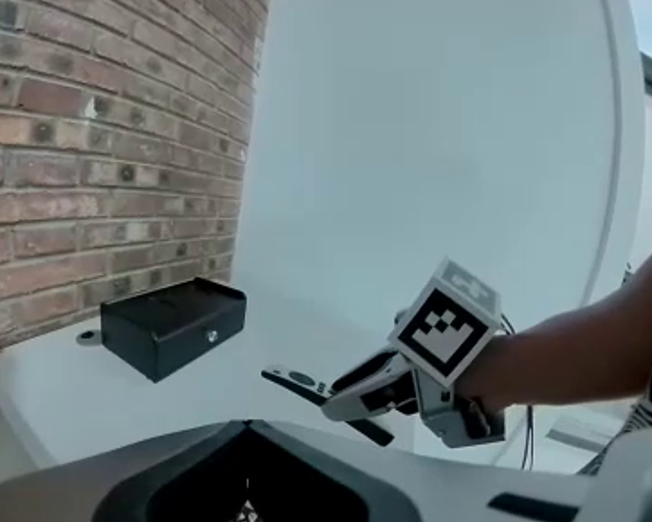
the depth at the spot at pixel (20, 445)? 0.102 m
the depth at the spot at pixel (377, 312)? 0.811 m
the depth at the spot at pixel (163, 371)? 0.317 m
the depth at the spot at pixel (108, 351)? 0.328 m
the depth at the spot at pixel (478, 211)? 0.719 m
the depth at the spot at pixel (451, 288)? 0.211 m
